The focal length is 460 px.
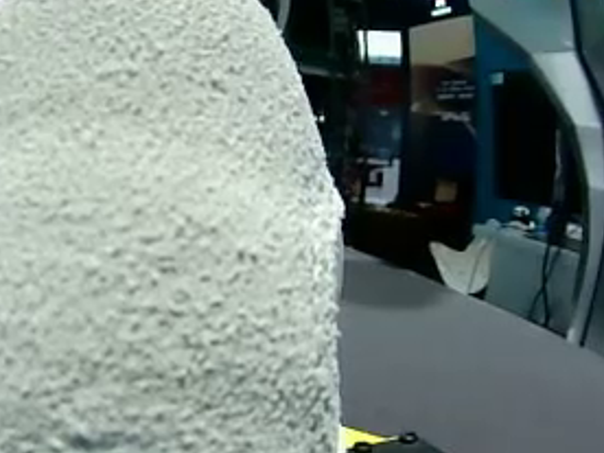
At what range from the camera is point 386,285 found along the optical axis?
41.3 cm

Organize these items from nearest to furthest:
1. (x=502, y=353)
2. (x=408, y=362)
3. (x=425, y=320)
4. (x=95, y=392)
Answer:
1. (x=95, y=392)
2. (x=408, y=362)
3. (x=502, y=353)
4. (x=425, y=320)

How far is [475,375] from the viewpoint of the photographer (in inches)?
9.59

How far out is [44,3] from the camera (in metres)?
0.058

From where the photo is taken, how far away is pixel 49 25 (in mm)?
58

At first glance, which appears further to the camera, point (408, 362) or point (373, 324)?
point (373, 324)

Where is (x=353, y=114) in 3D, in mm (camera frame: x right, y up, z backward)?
(370, 720, -3013)

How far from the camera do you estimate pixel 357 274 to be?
44.3 centimetres

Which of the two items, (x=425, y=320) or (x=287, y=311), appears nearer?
(x=287, y=311)

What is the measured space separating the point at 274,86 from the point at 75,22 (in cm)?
3.3

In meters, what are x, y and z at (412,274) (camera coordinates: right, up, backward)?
(0.117, -0.047, -0.470)

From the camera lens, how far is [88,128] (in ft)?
0.184

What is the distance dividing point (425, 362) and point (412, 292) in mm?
153

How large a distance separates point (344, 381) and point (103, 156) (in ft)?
0.627

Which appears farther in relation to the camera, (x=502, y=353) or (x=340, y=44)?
(x=340, y=44)

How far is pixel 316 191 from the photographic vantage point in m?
0.071

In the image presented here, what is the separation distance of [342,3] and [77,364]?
3106 millimetres

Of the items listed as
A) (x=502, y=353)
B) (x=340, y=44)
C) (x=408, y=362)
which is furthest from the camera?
(x=340, y=44)

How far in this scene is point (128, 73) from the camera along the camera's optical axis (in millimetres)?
60

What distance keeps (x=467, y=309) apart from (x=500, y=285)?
89.1 centimetres

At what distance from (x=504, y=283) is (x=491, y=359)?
0.978 m

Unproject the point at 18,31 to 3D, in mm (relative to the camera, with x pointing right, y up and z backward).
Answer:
(-40, 31, -56)

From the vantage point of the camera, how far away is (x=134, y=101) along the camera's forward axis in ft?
0.196
